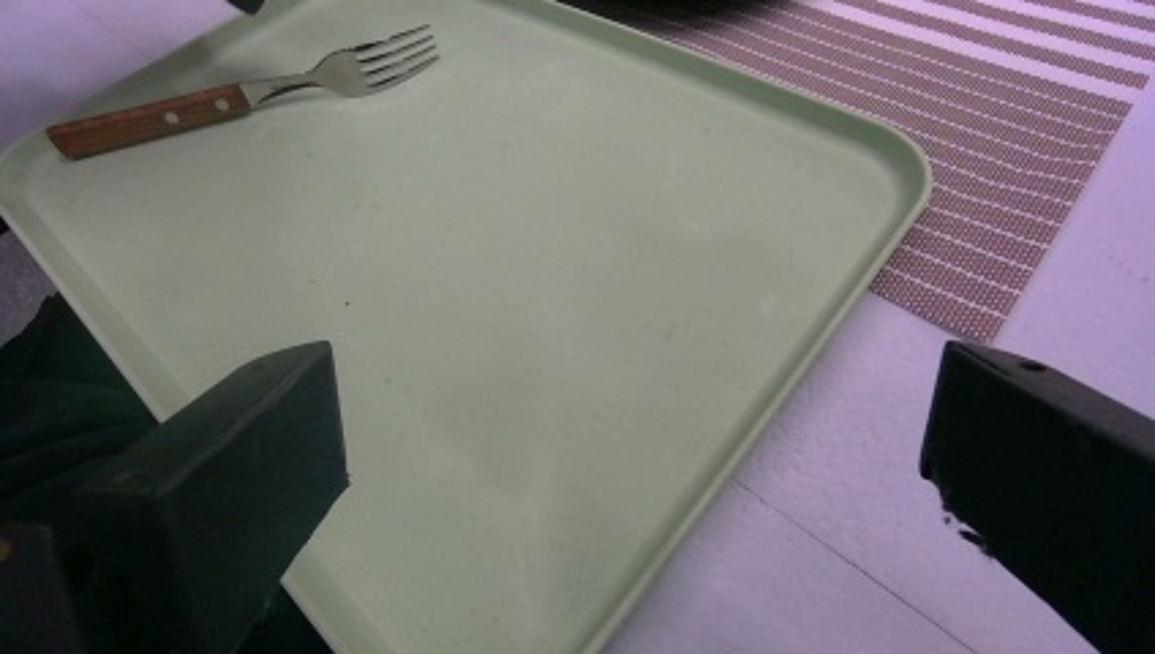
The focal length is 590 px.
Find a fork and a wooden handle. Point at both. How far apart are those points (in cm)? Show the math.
Fork: pixel (358, 72), depth ≈ 32.3 cm
Wooden handle: pixel (93, 134), depth ≈ 30.0 cm
Gap across the image ≈ 13.3 cm
Depth gap = 32.3 - 30.0 = 2.3 cm
Total distance = √(gap across the image² + depth gap²) = √(13.3² + 2.3²) = 13.5 cm
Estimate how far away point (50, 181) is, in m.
0.30
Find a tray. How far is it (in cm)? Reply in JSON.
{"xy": [576, 232], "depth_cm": 24.2}
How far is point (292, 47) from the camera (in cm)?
34.5
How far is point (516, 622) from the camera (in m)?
0.17
